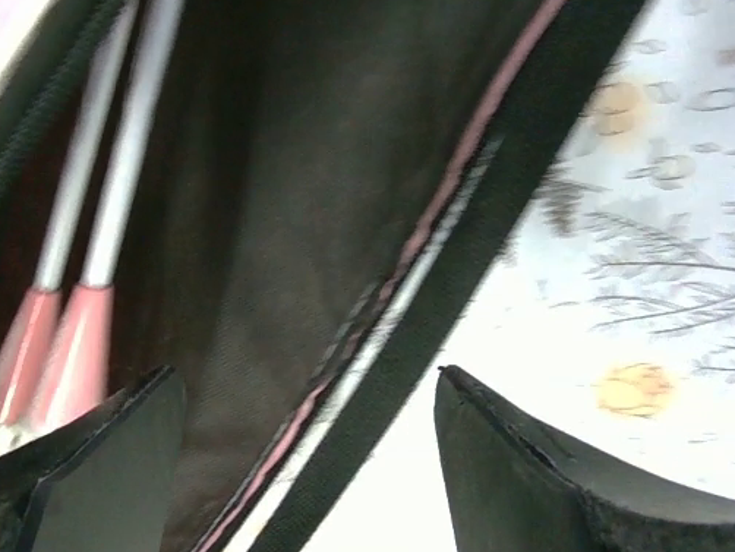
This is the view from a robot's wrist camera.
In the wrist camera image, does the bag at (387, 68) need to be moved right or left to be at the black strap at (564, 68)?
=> right
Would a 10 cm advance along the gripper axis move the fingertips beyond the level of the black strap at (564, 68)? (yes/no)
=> yes
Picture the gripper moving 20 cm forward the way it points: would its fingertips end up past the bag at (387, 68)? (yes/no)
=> yes
